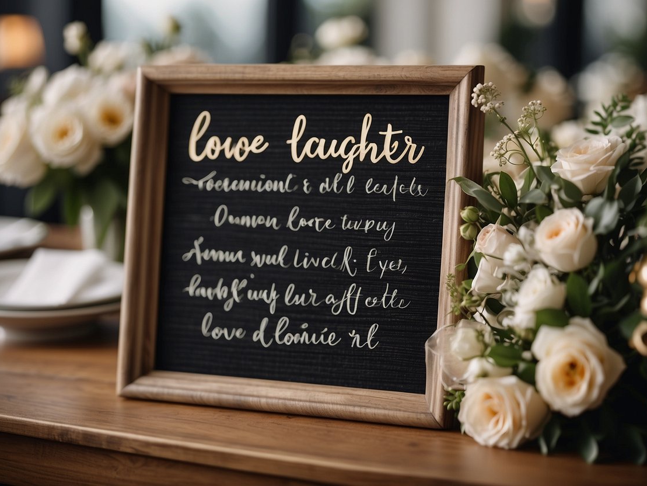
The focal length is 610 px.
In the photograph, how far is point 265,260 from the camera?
0.80m

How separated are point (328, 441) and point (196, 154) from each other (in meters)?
0.41

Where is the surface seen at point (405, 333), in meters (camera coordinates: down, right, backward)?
(0.11, 0.10, -0.74)

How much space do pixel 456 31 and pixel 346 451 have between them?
6.44 m

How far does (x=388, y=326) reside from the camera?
0.74 meters

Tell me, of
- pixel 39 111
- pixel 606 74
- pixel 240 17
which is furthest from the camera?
pixel 240 17

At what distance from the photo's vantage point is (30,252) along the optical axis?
1609 millimetres

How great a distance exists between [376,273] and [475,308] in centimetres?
13

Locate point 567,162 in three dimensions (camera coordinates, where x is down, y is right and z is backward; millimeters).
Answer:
(-88, 267, -668)

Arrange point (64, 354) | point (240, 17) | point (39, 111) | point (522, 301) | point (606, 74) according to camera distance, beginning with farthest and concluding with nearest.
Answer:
point (240, 17) > point (606, 74) > point (39, 111) > point (64, 354) > point (522, 301)

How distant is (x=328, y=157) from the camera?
0.78m

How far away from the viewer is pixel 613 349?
63 centimetres

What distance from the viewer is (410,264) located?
740 mm

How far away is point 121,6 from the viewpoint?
12.8ft

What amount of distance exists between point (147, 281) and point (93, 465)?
9.2 inches

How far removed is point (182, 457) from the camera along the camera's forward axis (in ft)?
2.13

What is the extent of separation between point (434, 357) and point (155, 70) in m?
0.51

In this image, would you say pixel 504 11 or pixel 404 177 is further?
pixel 504 11

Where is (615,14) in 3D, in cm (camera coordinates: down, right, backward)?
(-258, 331, -694)

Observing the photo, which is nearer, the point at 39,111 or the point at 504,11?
the point at 39,111

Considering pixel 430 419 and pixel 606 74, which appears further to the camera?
pixel 606 74

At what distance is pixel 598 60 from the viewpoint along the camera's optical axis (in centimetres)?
685

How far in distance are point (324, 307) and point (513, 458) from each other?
28 centimetres
